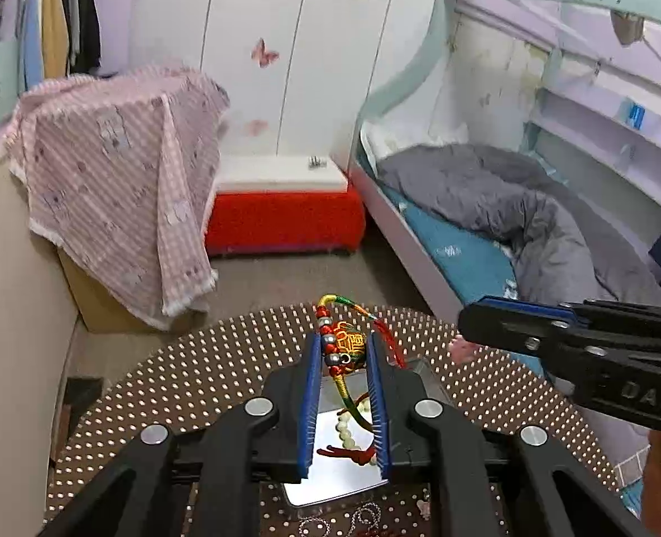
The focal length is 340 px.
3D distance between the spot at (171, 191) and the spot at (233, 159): 0.79 meters
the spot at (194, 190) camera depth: 1.05 meters
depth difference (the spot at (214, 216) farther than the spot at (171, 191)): 0.54 meters
